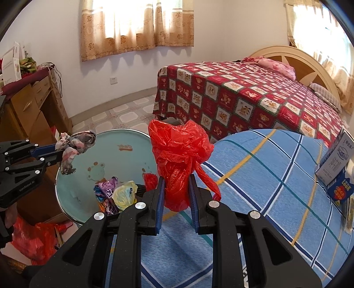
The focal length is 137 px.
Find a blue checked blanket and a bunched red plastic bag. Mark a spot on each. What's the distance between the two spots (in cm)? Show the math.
Blue checked blanket: pixel (266, 177), depth: about 18.1 cm
Bunched red plastic bag: pixel (179, 155), depth: about 11.7 cm
Offset across the image: about 15.0 cm
Depth offset = 18.1 - 11.7 = 6.4 cm
Distance = sqrt(offset across the image^2 + depth offset^2) = sqrt(15.0^2 + 6.4^2) = 16.3 cm
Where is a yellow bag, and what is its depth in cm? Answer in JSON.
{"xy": [125, 195], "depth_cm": 29.6}
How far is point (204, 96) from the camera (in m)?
0.696
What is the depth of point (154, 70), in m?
1.645
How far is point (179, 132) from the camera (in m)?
0.124
